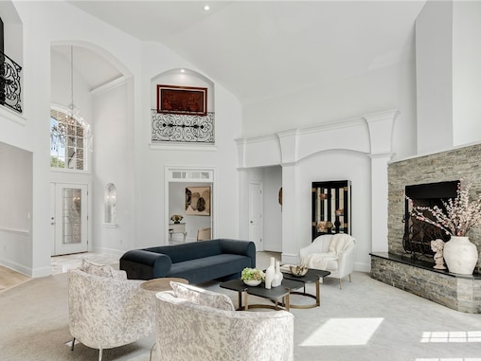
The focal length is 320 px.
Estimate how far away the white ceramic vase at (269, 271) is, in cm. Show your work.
Endpoints: (272, 256), (267, 289)
Physical span ≈ 40.8 cm
Apparent span = √((272 - 267)² + (289 - 256)²) = 33 px
Depth = focal length × physical span / apparent span = 320 × 40.8 / 33 = 395.6 cm
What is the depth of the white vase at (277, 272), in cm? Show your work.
Endpoints: (279, 261), (275, 287)
Physical span ≈ 34.4 cm
Apparent span = √((279 - 275)² + (287 - 261)²) = 26 px
Depth = focal length × physical span / apparent span = 320 × 34.4 / 26 = 423.4 cm
